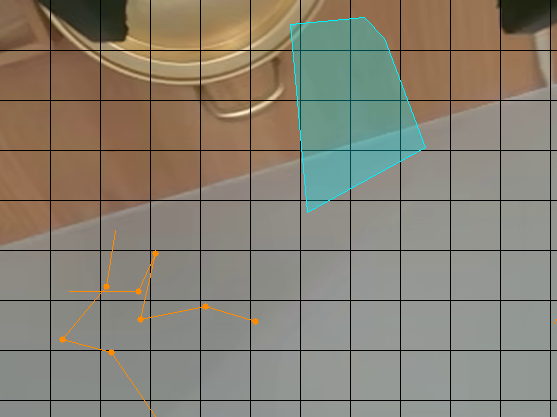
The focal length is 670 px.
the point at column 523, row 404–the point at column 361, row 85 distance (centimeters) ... 25.6
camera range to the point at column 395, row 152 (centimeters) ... 49.6
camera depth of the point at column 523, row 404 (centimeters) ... 31.2
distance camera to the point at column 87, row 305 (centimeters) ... 45.0
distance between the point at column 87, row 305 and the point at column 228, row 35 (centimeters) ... 20.5
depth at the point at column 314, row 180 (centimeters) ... 49.7
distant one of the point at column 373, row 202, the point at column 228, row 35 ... point at column 373, row 202
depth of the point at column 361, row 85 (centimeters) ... 49.1
